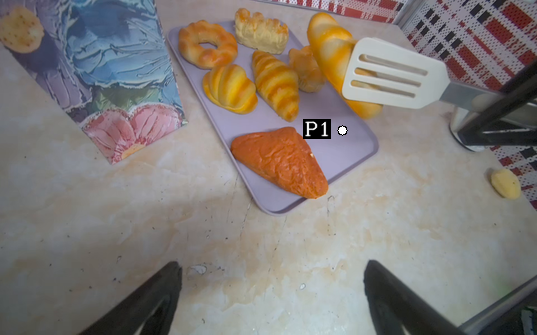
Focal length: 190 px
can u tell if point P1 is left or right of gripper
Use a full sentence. In this image, point P1 sits on the gripper's right.
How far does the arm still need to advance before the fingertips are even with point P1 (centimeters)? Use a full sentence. Ignoring sideways offset, point P1 is ahead of the fingertips along the approach axis by 28.8cm.
